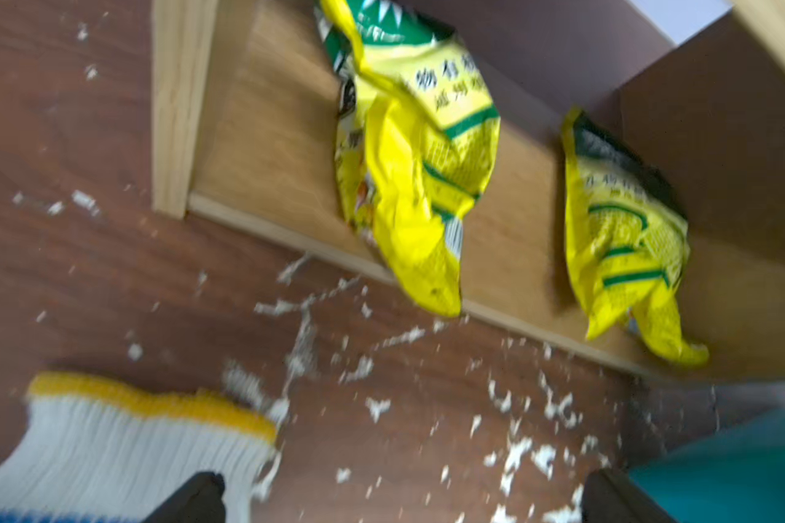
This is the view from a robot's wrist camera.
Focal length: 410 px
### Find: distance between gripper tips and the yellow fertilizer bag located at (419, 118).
4.6 in.

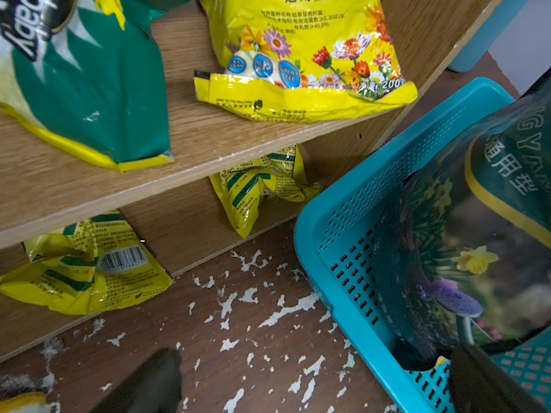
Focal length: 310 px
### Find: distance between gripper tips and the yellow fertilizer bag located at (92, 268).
6.4 in.

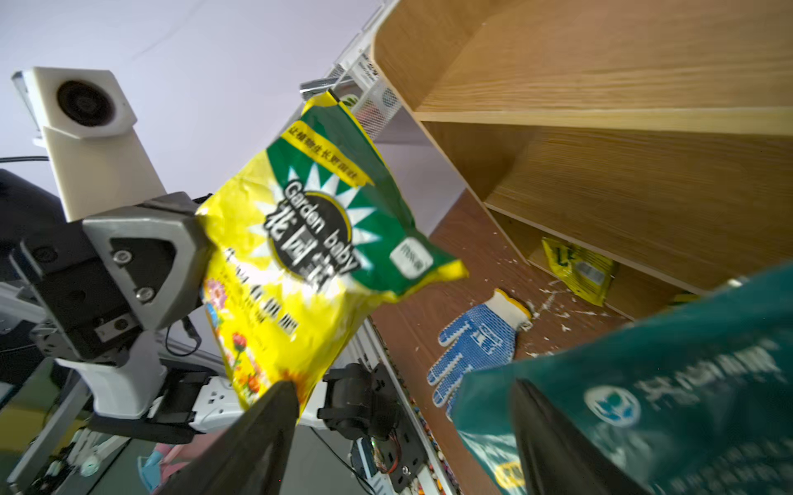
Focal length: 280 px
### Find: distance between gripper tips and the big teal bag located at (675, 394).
4.1 in.

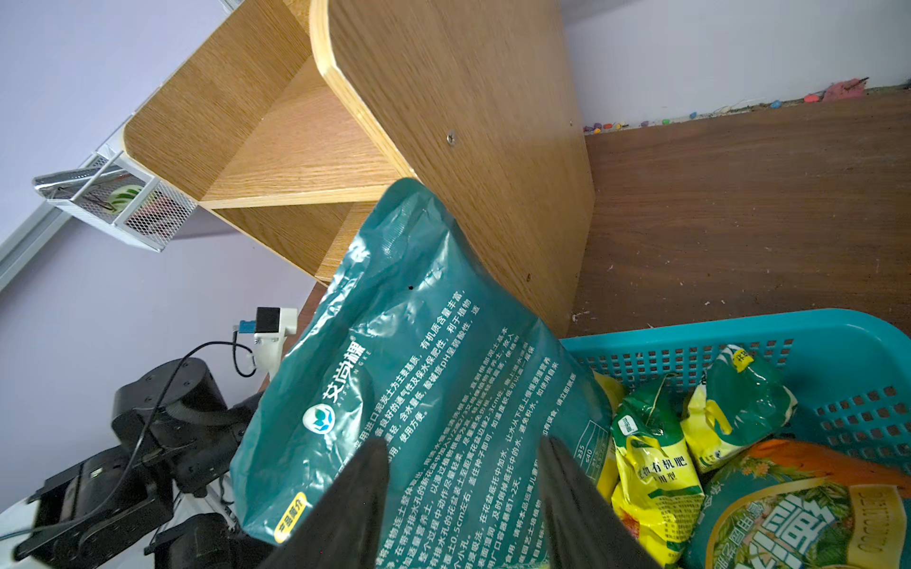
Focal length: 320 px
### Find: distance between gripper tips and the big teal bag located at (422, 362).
3.7 in.

